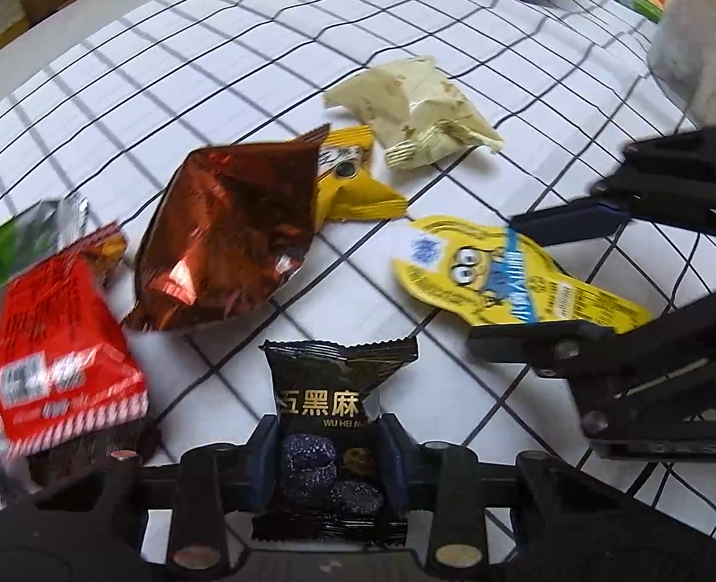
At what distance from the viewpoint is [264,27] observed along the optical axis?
0.936 ft

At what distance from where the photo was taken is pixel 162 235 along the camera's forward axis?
134 mm

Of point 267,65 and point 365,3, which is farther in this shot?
point 365,3

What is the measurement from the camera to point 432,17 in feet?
1.005

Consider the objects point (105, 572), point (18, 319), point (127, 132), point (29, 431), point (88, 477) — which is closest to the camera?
point (105, 572)

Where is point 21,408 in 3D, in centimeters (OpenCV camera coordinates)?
(-10.9, 3.7, 11.1)

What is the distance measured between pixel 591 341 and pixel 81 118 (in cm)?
30.7

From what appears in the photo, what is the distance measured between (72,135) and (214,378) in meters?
0.193

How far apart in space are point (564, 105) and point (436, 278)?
19.2 centimetres

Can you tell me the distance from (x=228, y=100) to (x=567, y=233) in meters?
0.203

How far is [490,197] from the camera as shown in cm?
22.5

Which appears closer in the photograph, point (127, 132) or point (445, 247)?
point (445, 247)

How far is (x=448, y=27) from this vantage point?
30.1 centimetres

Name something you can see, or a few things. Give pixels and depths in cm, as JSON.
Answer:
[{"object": "cream packet", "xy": [417, 113], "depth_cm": 19.7}, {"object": "black snack packet", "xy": [334, 429], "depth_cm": 12.9}, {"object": "copper foil bag", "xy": [226, 238], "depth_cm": 14.1}, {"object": "small yellow packet", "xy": [352, 179], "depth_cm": 19.3}, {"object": "red packet", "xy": [47, 352], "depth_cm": 12.2}]

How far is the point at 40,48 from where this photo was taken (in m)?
0.285

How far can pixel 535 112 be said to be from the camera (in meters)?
0.261

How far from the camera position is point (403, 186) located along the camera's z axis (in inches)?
8.77

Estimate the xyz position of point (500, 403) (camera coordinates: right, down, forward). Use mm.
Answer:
(60, 46, 177)
